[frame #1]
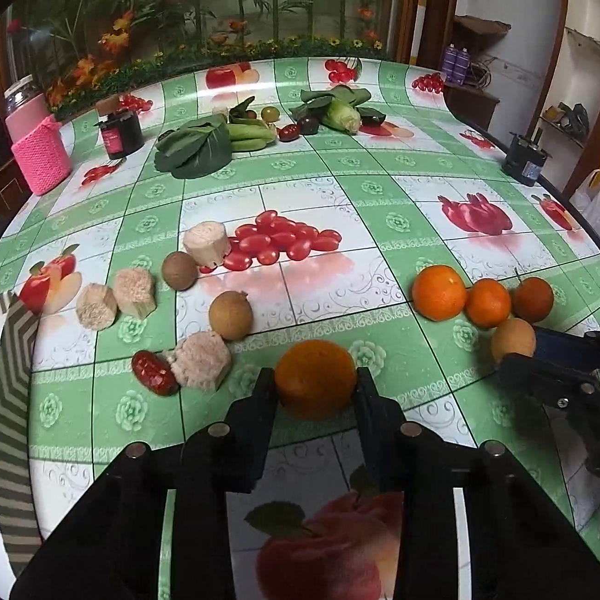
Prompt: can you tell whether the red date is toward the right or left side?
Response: Left.

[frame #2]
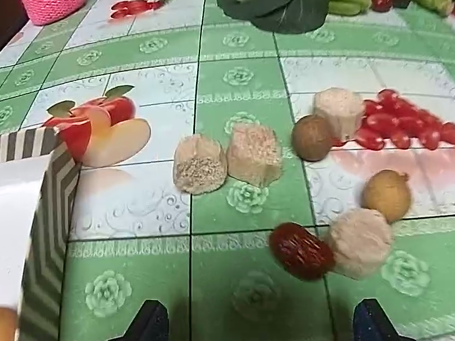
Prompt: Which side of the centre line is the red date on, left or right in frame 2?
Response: Right.

